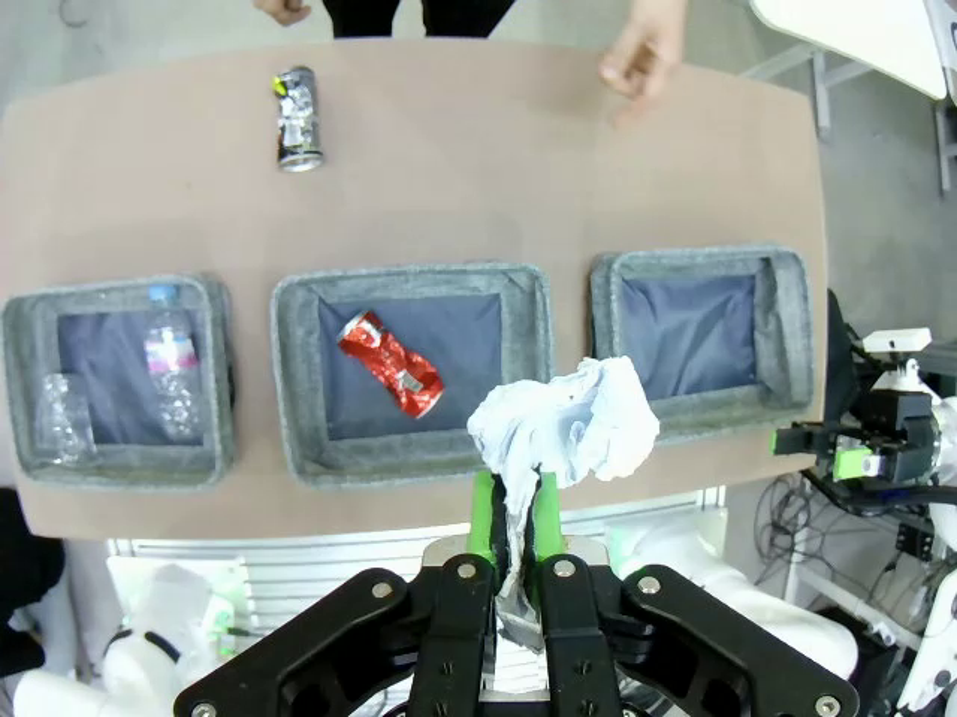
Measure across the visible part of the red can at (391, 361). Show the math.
Actual size ≈ 12.5 cm
Opposite edges: (350, 320), (434, 403)
Size in the image = √((434 - 350)² + (403 - 320)²) = 118 px
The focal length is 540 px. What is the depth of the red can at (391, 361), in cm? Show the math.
Distance = focal length × actual size / size in the image = 540 × 12.5 / 118 = 57.2 cm
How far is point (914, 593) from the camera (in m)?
2.230
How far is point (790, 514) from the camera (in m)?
1.862
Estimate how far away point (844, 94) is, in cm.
177.4
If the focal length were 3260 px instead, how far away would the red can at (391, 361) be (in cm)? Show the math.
Distance = focal length × actual size / size in the image = 3260 × 12.5 / 118 = 345.3 cm
